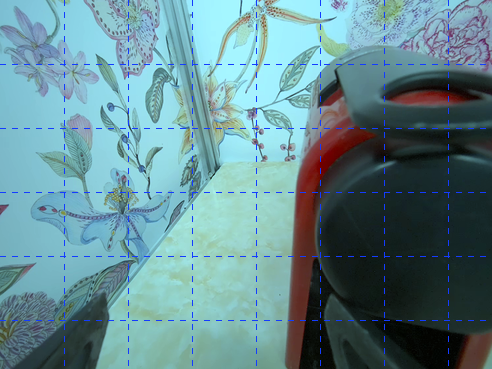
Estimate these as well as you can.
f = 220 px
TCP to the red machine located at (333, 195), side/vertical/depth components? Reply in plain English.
It needs 3.9 cm to the right, 5.1 cm up and 0.3 cm forward.
